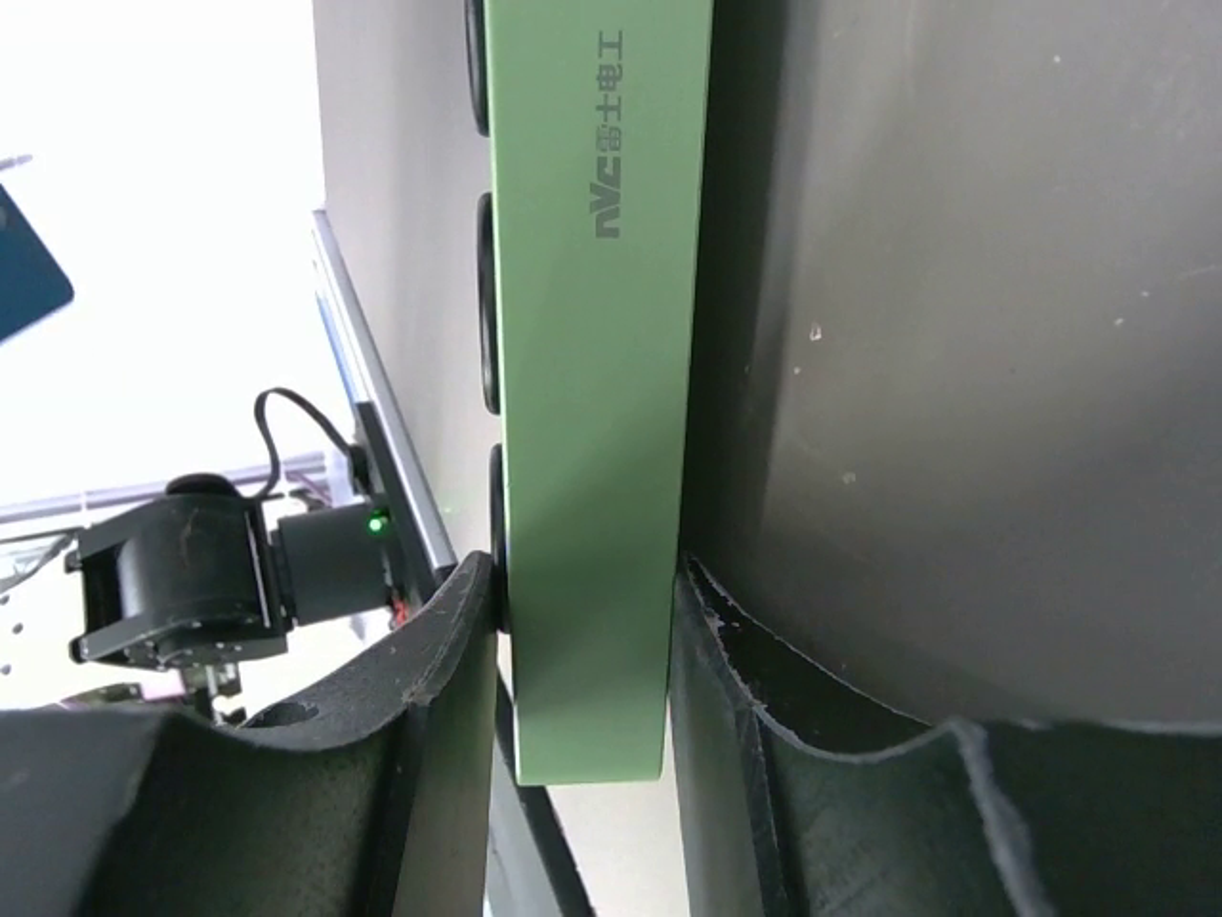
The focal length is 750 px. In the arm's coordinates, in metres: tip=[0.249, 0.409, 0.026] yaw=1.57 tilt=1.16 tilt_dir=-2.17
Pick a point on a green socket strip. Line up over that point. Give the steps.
Green socket strip: at (587, 90)
Going straight down, the gripper lands at: (669, 548)
Offset right in the picture ≈ 0.024 m, ignoring height (the point only appears left of the landing spot because of the viewpoint)
Offset up in the picture ≈ 0.082 m
Picture right, in the arm's axes = (cos(yaw), sin(yaw)) = (cos(1.57), sin(1.57)) = (0.001, 1.000)
Picture up, in the arm's axes = (-sin(yaw), cos(yaw)) = (-1.000, 0.001)
Move = offset right × picture right + offset up × picture up = 0.024 × (0.001, 1.000) + 0.082 × (-1.000, 0.001) = (-0.082, 0.024) m
Goal = tip + move = (0.249, 0.409) + (-0.082, 0.024) = (0.167, 0.433) m
Distance to move = √((-0.082)² + 0.024²) = 0.085 m
Already lined up (within 0.02 m)? 0.085 ≥ 0.02, so no
